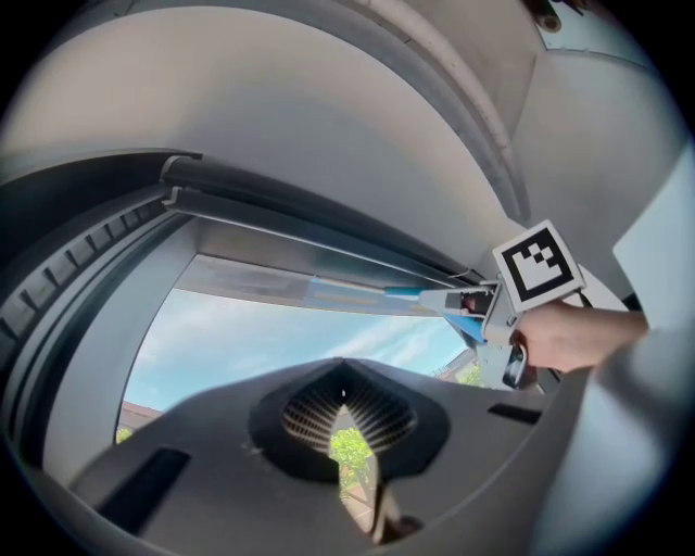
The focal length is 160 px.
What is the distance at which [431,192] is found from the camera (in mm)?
313

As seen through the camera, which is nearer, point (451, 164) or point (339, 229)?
point (339, 229)

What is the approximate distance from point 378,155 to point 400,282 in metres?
0.237

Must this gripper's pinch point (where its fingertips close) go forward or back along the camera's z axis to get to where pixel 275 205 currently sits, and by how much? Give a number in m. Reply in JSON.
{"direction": "forward", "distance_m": 0.031}

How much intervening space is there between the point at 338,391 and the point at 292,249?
0.167m

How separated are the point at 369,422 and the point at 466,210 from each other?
0.521 metres

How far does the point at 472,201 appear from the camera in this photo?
0.361 meters

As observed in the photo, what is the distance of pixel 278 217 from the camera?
136 millimetres

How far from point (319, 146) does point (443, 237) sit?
1.258 feet

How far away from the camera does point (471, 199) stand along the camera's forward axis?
35.5cm

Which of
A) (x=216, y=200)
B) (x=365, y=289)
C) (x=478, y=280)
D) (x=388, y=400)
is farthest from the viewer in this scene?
(x=478, y=280)

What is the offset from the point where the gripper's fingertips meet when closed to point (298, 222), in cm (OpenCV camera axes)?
(-4.9, -10.6, 3.6)

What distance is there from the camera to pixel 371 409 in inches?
2.96

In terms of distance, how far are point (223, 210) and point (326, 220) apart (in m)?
0.098

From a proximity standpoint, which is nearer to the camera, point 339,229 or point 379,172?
point 339,229

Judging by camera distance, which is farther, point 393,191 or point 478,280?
point 478,280

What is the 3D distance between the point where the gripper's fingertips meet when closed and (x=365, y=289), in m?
0.202

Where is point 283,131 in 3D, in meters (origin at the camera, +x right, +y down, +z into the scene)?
(-0.083, -0.210, 0.181)

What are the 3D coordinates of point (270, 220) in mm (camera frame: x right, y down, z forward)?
(-62, -50, 131)

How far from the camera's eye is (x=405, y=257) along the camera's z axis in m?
0.220

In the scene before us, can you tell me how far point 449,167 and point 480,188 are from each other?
15.7cm

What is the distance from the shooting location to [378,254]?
0.191 metres

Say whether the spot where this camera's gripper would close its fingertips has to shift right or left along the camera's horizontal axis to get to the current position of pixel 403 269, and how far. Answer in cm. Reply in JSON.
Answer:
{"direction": "right", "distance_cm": 7.4}

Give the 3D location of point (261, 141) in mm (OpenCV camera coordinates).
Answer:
(-116, -195, 179)

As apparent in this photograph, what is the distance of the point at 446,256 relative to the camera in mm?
463

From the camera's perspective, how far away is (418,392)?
0.199 feet

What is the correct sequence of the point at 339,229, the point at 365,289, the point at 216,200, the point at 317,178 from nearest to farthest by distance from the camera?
1. the point at 216,200
2. the point at 339,229
3. the point at 317,178
4. the point at 365,289
